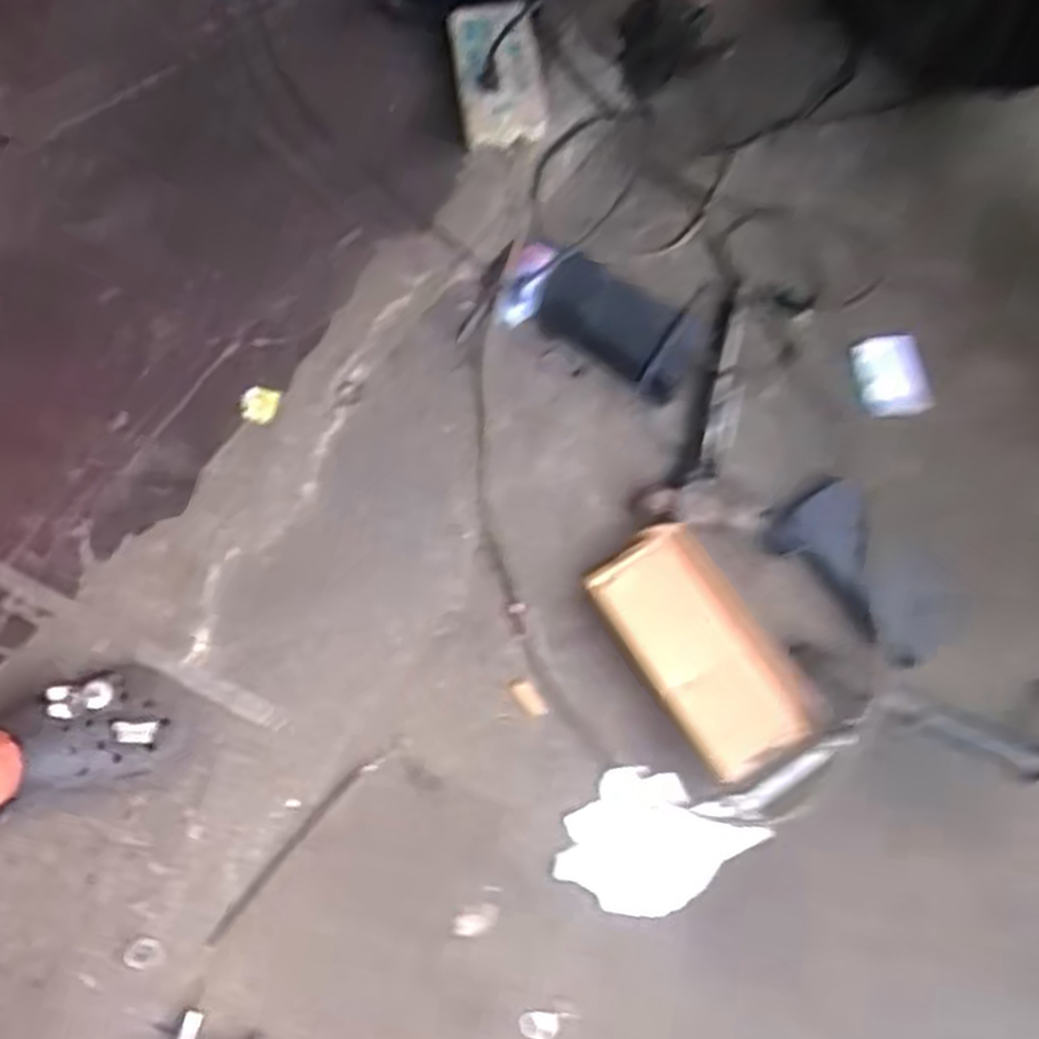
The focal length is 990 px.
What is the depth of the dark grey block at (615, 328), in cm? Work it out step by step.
Opposite edges: (545, 277), (692, 368)
True size: about 17.9 cm
Size in the image = sqrt((692 - 545)^2 + (368 - 277)^2) = 173 px
Depth = focal length * true size / size in the image = 990 * 17.9 / 173 = 102.4 cm
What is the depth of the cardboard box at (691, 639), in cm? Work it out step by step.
Opposite edges: (628, 546), (781, 755)
True size: about 23.4 cm
Size in the image = sqrt((781 - 628)^2 + (755 - 546)^2) = 259 px
Depth = focal length * true size / size in the image = 990 * 23.4 / 259 = 89.4 cm
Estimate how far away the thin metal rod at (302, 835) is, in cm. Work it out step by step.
Opposite edges: (383, 752), (204, 945)
True size: about 22.6 cm
Size in the image = sqrt((383 - 204)^2 + (945 - 752)^2) = 263 px
Depth = focal length * true size / size in the image = 990 * 22.6 / 263 = 85.1 cm
